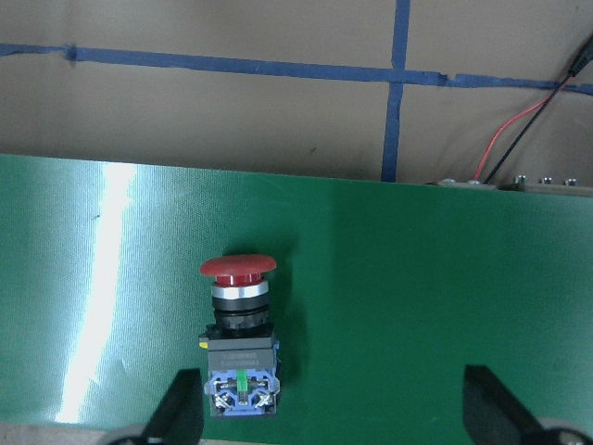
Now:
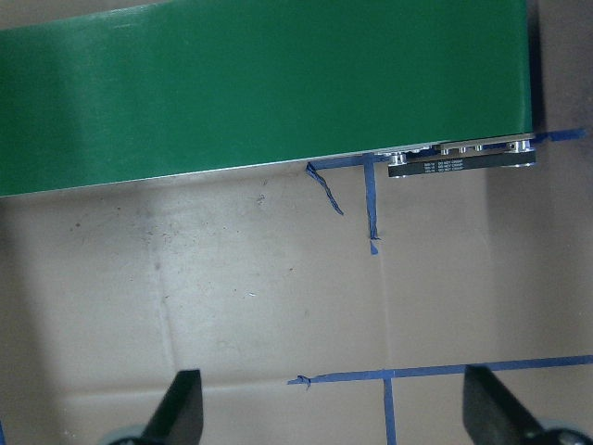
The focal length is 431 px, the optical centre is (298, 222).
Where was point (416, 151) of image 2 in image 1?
out of view
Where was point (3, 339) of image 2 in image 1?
out of view
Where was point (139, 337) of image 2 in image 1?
out of view
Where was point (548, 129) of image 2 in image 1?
out of view
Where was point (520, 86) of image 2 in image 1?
out of view
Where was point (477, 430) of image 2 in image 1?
on the gripper
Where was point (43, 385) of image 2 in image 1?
out of view
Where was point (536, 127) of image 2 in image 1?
out of view
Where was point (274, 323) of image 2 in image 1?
out of view
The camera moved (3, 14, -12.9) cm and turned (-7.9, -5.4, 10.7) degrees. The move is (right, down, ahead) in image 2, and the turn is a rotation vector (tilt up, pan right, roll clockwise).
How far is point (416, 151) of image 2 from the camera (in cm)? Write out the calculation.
Match in image 1: out of view, so can't triangulate
Depth by eye ≈ 37.7 cm
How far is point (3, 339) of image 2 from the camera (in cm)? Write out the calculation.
Match in image 1: out of view, so can't triangulate
Depth by eye ≈ 52.2 cm
